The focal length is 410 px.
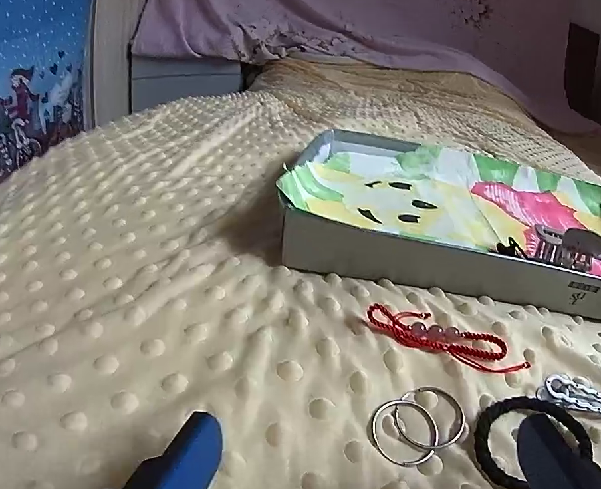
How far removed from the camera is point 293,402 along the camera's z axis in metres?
0.148

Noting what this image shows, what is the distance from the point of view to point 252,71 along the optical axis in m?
1.326

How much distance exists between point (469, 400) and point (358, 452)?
2.26 inches

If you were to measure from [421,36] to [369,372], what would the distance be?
1.623 metres

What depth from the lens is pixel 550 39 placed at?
138.2 cm

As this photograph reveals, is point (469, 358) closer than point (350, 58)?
Yes

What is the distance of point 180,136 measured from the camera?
44.0 cm

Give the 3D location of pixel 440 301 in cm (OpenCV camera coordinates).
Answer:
(7.5, 3.0, 20.9)

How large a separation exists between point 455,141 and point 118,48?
117.8 cm

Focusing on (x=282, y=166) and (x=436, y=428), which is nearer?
(x=436, y=428)

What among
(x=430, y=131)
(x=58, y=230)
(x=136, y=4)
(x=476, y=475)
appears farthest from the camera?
(x=136, y=4)

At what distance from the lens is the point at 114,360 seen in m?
0.151

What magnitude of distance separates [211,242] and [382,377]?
133 mm

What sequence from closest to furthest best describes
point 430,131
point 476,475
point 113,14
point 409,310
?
1. point 476,475
2. point 409,310
3. point 430,131
4. point 113,14

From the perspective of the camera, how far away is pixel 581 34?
4.434 ft

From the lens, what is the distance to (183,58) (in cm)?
127.1

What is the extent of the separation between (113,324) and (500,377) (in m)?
0.179

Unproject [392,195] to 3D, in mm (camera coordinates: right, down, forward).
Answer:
(79, -43, 352)

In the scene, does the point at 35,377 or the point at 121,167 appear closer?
the point at 35,377

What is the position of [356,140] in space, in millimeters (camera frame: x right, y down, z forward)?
(57, -113, 430)

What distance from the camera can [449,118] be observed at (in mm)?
828

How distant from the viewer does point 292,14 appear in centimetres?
131.3

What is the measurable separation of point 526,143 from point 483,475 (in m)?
0.771
